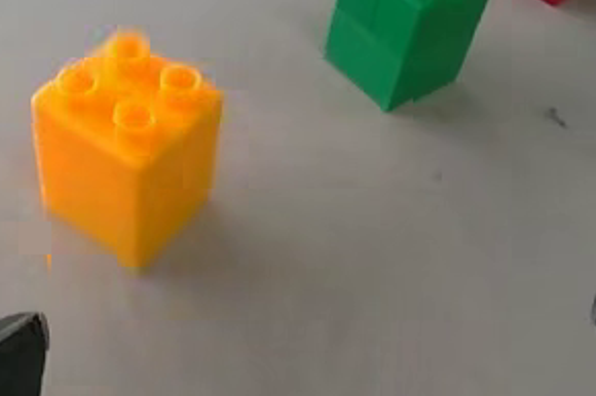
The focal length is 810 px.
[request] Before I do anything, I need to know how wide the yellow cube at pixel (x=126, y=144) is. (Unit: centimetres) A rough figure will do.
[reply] I'd put it at 5 cm.
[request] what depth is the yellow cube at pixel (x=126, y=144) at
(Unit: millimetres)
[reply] 176 mm from the camera.
